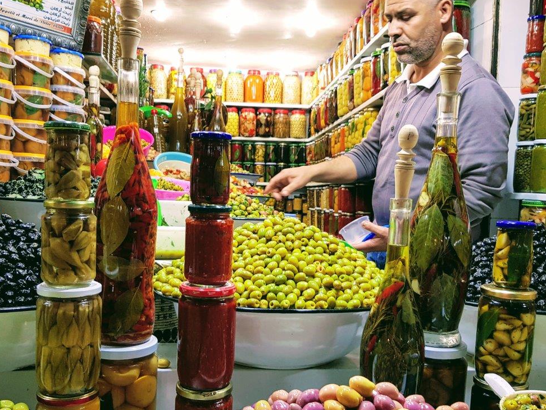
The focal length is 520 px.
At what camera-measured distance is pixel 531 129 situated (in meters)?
2.67

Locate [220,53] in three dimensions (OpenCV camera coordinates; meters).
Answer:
(-0.74, -2.12, 7.40)

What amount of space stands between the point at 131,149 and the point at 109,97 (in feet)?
10.5

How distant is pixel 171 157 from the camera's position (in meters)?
2.92

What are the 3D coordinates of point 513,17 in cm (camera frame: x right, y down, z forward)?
(132, -102, 293)

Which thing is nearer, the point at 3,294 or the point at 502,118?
the point at 3,294

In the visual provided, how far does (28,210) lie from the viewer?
1.69 meters

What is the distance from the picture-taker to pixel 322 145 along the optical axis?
19.0 feet

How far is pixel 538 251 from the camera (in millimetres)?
1153

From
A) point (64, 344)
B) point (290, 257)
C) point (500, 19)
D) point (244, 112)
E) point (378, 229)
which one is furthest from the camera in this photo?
point (244, 112)

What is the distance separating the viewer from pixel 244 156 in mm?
7146

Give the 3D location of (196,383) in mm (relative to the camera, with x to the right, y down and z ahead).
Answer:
(-110, 258, 743)

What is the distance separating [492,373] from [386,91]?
2.58 meters

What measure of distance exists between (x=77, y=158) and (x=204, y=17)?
222 inches

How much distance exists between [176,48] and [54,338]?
7.01 meters

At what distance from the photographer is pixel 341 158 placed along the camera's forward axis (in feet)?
9.32

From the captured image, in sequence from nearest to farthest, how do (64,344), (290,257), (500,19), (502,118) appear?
1. (64,344)
2. (290,257)
3. (502,118)
4. (500,19)

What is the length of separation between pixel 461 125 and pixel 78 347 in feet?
6.31

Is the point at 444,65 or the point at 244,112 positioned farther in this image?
the point at 244,112

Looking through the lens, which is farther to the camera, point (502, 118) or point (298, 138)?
point (298, 138)

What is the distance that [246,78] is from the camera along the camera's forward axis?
7148 mm

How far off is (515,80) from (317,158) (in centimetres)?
334

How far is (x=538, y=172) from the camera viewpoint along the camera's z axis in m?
2.51
